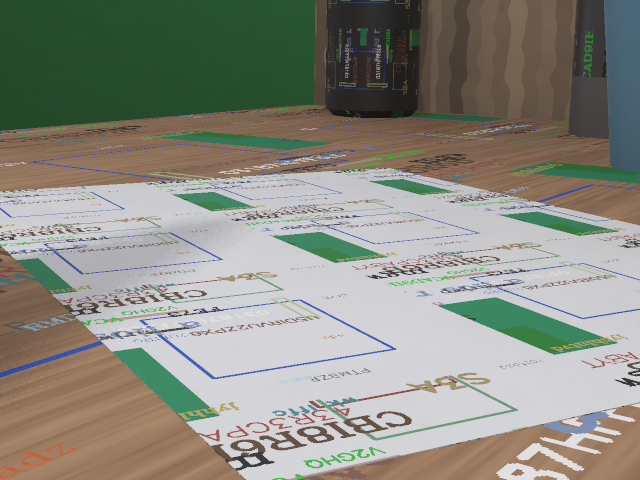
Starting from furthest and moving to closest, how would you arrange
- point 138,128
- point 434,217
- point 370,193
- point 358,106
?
point 358,106
point 138,128
point 370,193
point 434,217

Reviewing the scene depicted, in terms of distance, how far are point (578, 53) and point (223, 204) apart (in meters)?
0.372

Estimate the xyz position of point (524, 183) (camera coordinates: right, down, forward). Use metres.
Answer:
(0.094, -0.026, 0.454)

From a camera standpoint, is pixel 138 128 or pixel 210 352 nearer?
pixel 210 352

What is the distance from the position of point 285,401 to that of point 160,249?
135mm

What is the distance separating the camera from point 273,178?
0.458m

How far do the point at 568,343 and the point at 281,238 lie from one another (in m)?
0.128

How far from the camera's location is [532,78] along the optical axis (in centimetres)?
83.5

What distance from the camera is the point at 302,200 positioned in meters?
0.398

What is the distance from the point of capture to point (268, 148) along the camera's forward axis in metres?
0.579

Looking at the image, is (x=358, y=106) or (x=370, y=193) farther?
(x=358, y=106)

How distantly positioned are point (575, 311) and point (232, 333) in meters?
0.085

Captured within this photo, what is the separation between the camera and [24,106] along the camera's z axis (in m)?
3.951

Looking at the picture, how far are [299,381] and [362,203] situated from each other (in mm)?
207

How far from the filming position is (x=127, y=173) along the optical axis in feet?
1.540

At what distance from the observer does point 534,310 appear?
0.796 feet

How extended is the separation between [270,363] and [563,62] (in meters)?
0.673

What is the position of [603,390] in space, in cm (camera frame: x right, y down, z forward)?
(5.4, 2.9, 18.8)

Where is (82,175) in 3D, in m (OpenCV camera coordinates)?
(-0.110, -0.030, 0.461)

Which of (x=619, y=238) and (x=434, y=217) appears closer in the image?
(x=619, y=238)

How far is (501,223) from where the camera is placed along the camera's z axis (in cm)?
35.5

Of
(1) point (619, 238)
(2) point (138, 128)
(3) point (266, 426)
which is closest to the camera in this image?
(3) point (266, 426)

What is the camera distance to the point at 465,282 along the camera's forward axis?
0.269 m
